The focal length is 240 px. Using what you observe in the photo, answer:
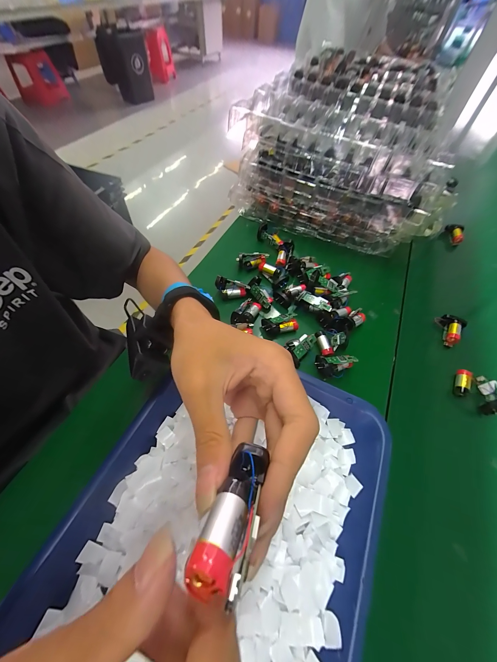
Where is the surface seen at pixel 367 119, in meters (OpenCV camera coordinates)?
(0.191, -0.341, 0.387)

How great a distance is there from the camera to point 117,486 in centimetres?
22.8

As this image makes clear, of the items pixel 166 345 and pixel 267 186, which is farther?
pixel 267 186

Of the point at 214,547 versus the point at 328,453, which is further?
the point at 328,453

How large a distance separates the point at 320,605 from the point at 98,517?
0.663ft

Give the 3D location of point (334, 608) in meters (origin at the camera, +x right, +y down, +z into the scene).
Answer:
(0.070, 0.225, 0.195)

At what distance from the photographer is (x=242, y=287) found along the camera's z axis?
0.370 m

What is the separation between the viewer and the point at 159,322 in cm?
22.1

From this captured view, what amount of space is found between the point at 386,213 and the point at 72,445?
56.1 centimetres

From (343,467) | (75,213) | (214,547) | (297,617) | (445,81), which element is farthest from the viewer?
(445,81)

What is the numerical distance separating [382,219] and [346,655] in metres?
0.497

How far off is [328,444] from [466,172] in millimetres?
804

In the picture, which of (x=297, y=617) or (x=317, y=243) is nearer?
(x=297, y=617)

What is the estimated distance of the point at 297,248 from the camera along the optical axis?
0.502 meters

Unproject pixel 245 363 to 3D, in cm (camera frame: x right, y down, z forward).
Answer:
(-0.2, 1.9, 14.2)

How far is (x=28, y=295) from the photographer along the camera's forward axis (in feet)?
0.730

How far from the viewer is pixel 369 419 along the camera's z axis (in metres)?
0.267

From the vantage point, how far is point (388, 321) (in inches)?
21.86

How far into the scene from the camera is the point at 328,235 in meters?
0.452

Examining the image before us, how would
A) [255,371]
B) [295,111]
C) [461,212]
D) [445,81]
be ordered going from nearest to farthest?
[255,371] → [295,111] → [445,81] → [461,212]

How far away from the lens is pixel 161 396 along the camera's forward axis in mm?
274

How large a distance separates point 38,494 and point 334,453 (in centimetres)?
33.3

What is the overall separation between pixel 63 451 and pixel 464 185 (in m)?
1.015
